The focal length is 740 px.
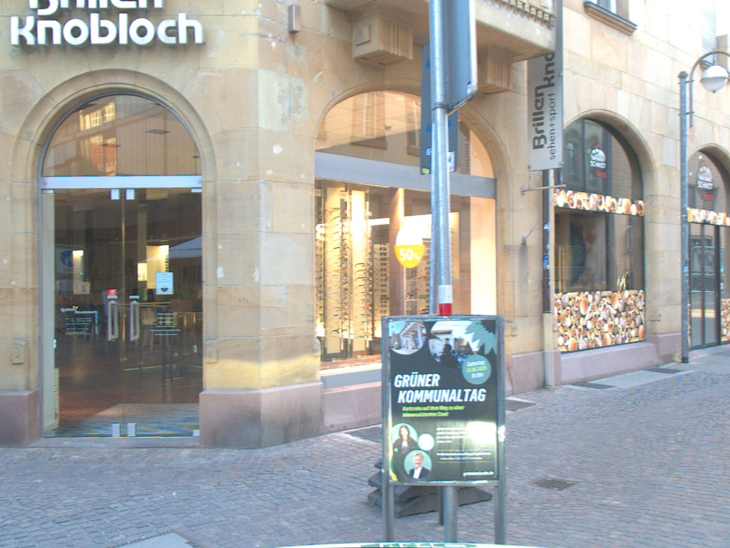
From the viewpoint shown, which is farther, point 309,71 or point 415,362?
point 309,71

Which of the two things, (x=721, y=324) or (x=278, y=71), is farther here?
(x=721, y=324)

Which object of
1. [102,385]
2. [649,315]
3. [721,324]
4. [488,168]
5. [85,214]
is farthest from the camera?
[85,214]

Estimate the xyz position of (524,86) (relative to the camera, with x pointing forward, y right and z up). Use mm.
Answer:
(9306, 2022, 2270)

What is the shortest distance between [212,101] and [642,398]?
5.97m

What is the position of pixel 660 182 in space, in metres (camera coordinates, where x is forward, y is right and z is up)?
(12.04, 4.87, 1.44)

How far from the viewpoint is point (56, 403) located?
285 inches

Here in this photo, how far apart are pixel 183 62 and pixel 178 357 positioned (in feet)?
23.5

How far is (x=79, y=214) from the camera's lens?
2334 cm

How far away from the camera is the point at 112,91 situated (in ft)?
21.8

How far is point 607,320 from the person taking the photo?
36.9 feet

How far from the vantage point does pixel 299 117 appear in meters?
6.76

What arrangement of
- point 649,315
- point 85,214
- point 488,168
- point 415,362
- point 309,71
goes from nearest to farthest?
point 415,362 → point 309,71 → point 488,168 → point 649,315 → point 85,214

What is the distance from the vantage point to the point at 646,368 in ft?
37.7

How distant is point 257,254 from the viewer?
21.3 ft

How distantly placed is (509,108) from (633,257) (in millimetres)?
4471

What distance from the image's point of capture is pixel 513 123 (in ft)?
30.1

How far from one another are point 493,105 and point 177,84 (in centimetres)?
402

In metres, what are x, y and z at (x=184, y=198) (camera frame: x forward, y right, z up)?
(19.21, -4.69, 1.85)

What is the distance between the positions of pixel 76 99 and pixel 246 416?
3071 millimetres

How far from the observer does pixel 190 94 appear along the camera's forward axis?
6482 mm

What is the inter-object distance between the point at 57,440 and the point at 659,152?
9.87m

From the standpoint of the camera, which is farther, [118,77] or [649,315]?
[649,315]
